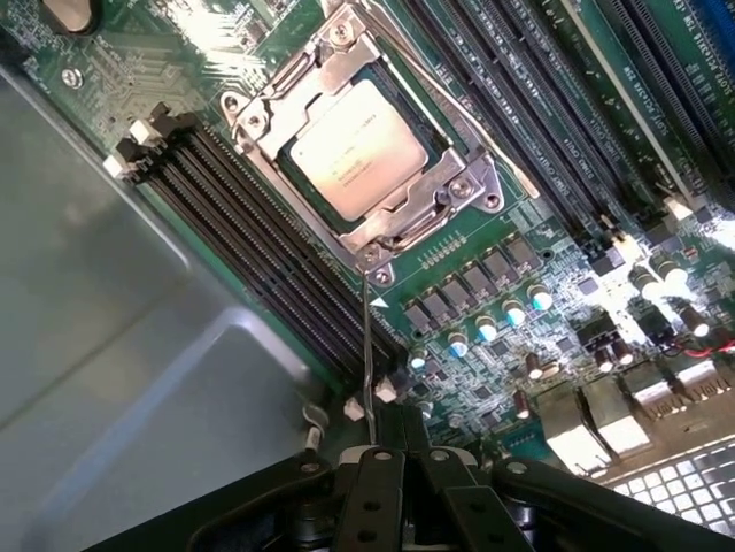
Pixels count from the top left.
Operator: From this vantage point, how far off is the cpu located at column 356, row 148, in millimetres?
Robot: 171mm
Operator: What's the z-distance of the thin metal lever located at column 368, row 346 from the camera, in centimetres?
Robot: 21.0cm
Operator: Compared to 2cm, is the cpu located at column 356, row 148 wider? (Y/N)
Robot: Y
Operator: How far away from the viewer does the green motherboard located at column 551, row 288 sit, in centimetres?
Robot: 19.0cm
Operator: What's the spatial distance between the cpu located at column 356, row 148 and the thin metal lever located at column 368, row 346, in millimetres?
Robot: 89mm
